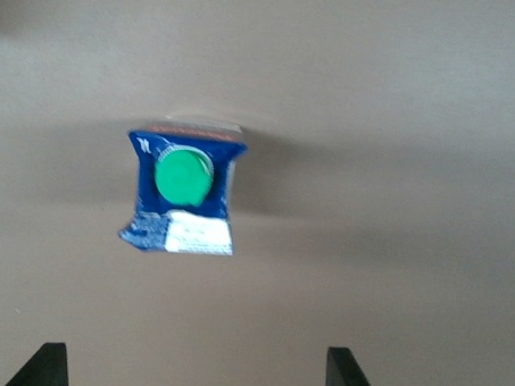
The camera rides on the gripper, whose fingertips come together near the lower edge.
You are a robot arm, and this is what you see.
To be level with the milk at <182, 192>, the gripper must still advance 4 in.
